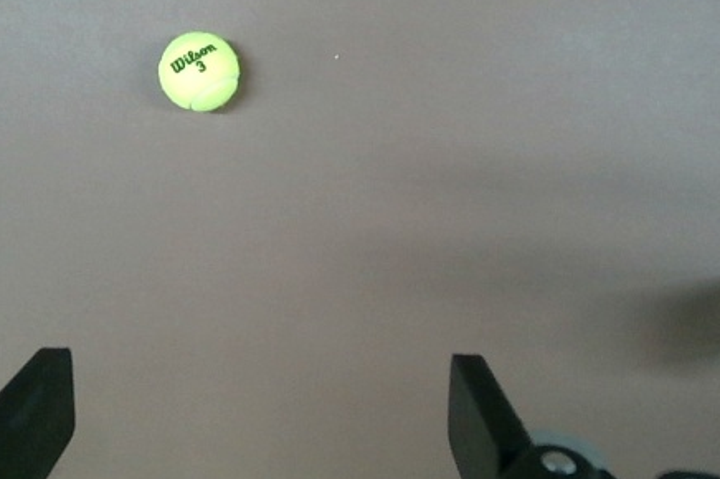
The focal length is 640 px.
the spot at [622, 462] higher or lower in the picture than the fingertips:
lower
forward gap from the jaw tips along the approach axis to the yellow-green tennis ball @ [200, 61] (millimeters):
376
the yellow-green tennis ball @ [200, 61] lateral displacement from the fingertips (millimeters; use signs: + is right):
-74
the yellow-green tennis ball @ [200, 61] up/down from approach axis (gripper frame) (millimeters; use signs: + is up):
100
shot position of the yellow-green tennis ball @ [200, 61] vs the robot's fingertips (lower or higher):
higher
